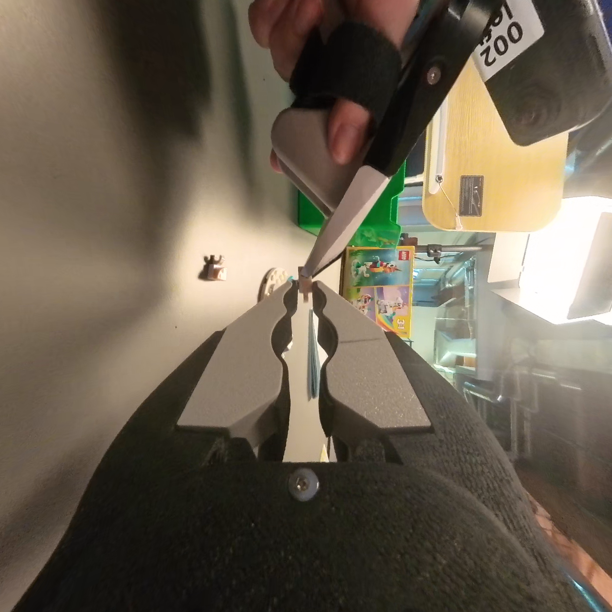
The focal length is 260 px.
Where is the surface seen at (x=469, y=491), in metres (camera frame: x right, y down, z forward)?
(0.033, 0.038, 0.052)

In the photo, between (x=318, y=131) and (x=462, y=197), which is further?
(x=462, y=197)

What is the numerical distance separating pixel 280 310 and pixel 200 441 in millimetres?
57

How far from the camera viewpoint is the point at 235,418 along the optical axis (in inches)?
2.59

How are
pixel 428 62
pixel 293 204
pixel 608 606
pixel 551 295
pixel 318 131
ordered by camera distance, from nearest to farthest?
pixel 428 62, pixel 318 131, pixel 293 204, pixel 551 295, pixel 608 606

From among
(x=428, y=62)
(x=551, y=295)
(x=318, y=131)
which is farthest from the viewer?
(x=551, y=295)

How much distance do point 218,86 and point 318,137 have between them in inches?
2.79

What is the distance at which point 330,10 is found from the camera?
0.359 feet

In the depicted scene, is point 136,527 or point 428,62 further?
point 428,62

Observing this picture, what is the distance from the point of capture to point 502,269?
2.244 ft

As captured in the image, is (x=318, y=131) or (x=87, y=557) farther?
(x=318, y=131)

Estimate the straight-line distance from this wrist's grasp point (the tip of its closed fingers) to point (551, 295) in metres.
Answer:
0.577

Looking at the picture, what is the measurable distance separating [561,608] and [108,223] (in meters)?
0.140

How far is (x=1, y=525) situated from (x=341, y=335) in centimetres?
10.7

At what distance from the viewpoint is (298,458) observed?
1.040 ft

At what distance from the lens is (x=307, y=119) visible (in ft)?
0.387

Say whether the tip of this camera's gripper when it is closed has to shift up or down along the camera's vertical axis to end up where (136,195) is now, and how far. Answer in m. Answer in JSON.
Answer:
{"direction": "up", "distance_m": 0.029}

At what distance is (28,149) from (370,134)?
120 millimetres

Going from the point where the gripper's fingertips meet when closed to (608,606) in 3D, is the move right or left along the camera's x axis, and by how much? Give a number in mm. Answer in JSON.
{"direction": "right", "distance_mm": 2588}

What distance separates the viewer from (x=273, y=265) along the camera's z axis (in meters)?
0.220

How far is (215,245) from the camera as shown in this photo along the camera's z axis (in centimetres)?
14.6

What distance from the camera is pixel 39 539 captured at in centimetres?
7.5

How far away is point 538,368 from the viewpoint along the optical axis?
11.407ft

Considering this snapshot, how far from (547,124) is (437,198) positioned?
332 mm

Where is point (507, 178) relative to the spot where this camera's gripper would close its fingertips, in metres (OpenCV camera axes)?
(0.349, -0.208, 0.292)

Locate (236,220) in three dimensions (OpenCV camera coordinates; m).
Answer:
(-0.044, -0.054, 0.163)

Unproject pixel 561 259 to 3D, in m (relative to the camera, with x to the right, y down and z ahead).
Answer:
(0.467, -0.085, 0.470)
